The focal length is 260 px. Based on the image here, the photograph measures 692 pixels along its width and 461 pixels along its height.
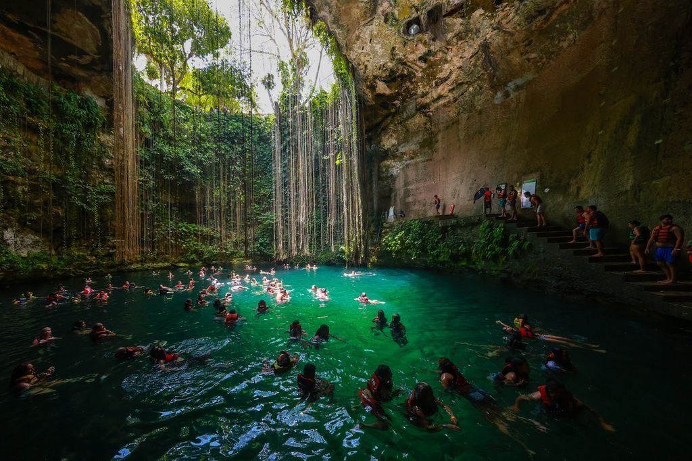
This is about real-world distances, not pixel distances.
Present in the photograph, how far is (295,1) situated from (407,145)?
800 centimetres

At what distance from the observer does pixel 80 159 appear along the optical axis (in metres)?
11.3

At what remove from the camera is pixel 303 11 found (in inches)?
415

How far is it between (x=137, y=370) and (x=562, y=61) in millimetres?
12723

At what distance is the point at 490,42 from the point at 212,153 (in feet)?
52.3

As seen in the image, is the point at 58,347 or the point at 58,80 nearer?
the point at 58,347

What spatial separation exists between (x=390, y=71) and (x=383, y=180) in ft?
19.4

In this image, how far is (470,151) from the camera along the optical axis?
11391 millimetres

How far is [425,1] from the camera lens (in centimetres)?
884

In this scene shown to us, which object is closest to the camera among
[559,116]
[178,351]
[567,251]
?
[178,351]

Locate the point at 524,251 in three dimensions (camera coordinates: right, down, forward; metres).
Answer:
(5.07, 0.58, 7.46)

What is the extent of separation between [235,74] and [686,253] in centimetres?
1651

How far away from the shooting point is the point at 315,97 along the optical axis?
15.6 meters

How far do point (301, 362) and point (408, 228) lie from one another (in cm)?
962

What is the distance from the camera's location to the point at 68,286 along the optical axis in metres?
9.76

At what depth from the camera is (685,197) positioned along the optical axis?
5055mm

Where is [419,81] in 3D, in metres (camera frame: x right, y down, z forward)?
(3.29, -6.68, 11.79)

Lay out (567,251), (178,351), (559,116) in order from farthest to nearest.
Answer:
(559,116) > (567,251) > (178,351)

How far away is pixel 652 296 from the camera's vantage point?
14.8 feet

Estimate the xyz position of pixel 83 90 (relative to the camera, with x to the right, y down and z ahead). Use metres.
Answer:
(-11.79, -6.26, 11.80)

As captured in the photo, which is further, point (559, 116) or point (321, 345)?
point (559, 116)

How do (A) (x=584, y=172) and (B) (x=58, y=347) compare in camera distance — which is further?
(A) (x=584, y=172)

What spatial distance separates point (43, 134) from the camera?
1014cm
